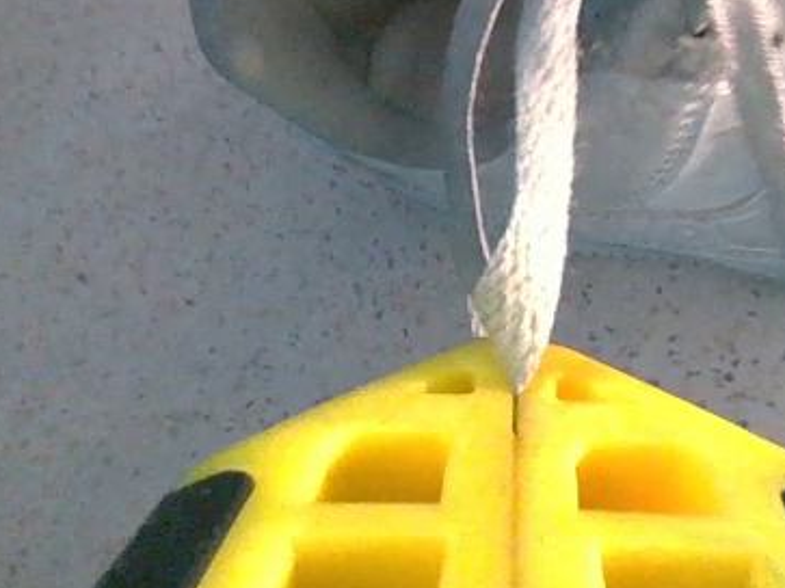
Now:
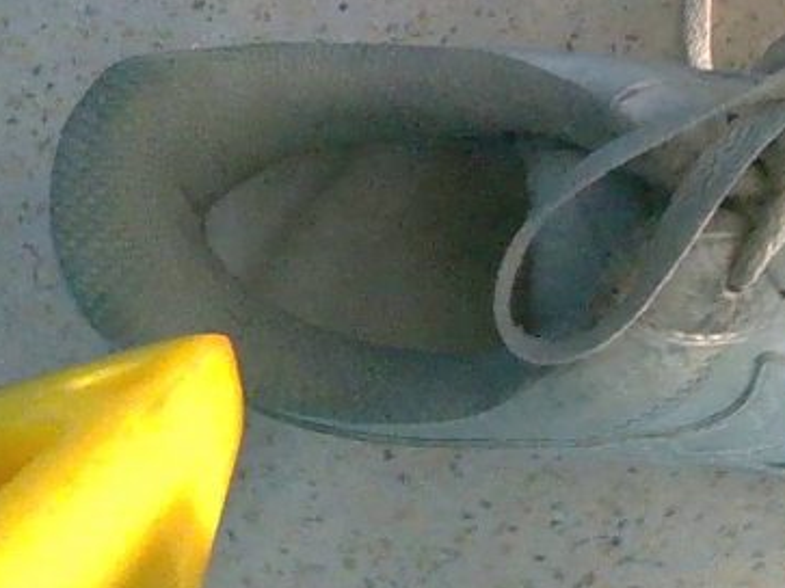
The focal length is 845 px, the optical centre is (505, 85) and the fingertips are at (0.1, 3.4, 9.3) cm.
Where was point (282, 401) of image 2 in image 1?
[350, 143]
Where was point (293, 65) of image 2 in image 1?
out of view
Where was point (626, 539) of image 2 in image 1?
[738, 376]
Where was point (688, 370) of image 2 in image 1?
[669, 125]
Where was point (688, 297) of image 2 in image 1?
[647, 42]
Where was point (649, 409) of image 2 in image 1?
[653, 173]
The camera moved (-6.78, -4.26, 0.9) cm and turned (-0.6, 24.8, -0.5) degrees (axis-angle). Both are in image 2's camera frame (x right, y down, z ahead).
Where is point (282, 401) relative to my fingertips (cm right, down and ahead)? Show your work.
Same point in image 1: (350, 143)
Lens distortion: small
With the camera's turn undone = (350, 143) rotated by (0.6, -24.8, 0.5) degrees = (-91, 141)
Parallax in x = -91 − 282 = -373 px
Pixels from centre = -91 − 505 = -596 px
Depth = (focal length × move right − pixels from centre × move ahead) / parallax = (845 × (-6.78) − (-596) × 0.9) / (-373) = (-5729.1 − (-536.4)) / (-373) = -5192.7 / (-373) = 13.9 cm
Right of the camera = (x − centre x) × depth / focal length = (282 − 505) × 13.9 / 845 = -3.7 cm
Down from the camera = (y − centre y) × depth / focal length = (401 − 85) × 13.9 / 845 = 5.2 cm
Offset = (right, down, depth) − fingertips = (-3.7, 5.2, 13.9) − (0.1, 3.4, 9.3) = (-3.8, 1.8, 4.6) cm
Is that point where the fingertips would close? no
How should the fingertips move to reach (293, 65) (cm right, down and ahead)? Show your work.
Same point in image 1: out of view, so can't triangulate
Depth ≈ 15.2 cm
Right of the camera = (x − centre x) × depth / focal length = (293 − 505) × 15.2 / 845 = -3.8 cm
Down from the camera = (y − centre y) × depth / focal length = (65 − 85) × 15.2 / 845 = -0.4 cm
Offset = (right, down, depth) − fingertips = (-3.8, -0.4, 15.2) − (0.1, 3.4, 9.3) = (-3.9, -3.8, 5.9) cm
Is that point where the fingertips would close? no
